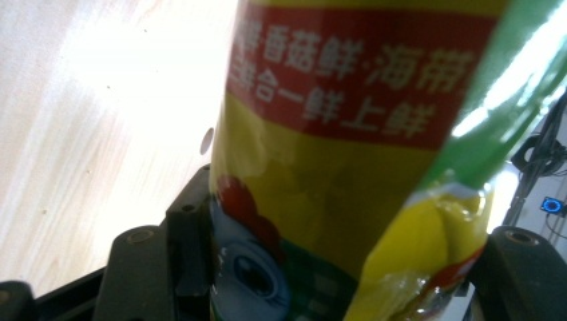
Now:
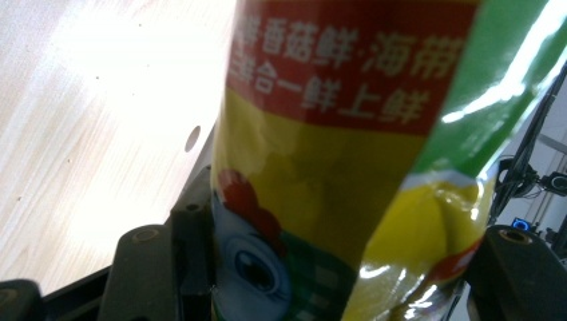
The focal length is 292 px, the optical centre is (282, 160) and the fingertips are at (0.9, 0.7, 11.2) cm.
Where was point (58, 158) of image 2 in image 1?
[77, 170]
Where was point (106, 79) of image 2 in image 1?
[117, 88]
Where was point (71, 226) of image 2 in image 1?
[96, 236]
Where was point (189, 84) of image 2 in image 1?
[197, 87]
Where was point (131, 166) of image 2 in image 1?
[149, 172]
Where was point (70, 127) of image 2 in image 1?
[86, 138]
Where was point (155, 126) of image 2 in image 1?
[169, 131]
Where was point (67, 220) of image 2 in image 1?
[92, 229]
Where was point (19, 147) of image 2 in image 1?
[39, 162]
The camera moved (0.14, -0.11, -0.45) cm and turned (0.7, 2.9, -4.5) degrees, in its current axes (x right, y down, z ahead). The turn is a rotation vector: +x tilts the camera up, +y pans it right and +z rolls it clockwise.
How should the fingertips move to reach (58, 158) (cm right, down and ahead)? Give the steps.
In image 1: (77, 170)
Lens distortion: small
Without the rotation = (77, 170) rotated by (-0.7, -2.9, 4.5) degrees = (54, 157)
Shift in x = 54 - 58 = -4 px, too small to triangulate
Depth: about 19.3 cm
Right of the camera: about -15.0 cm
Down from the camera: about -0.1 cm
Offset = (right, down, depth) - fingertips = (-15.0, -0.1, 19.3) - (0.9, 0.7, 11.2) = (-15.9, -0.8, 8.1) cm
Is that point where the fingertips would close? no
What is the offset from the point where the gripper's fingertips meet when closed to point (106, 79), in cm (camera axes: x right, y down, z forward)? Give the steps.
In image 1: (117, 88)
Lens distortion: small
Without the rotation = (117, 88) rotated by (-0.7, -2.9, 4.5) degrees = (104, 76)
Shift in y = 76 - 79 = -3 px, too small to triangulate
Depth: about 20.0 cm
Right of the camera: about -12.2 cm
Down from the camera: about -5.6 cm
Offset = (right, down, depth) - fingertips = (-12.2, -5.6, 20.0) - (0.9, 0.7, 11.2) = (-13.1, -6.3, 8.8) cm
Is that point where the fingertips would close? no
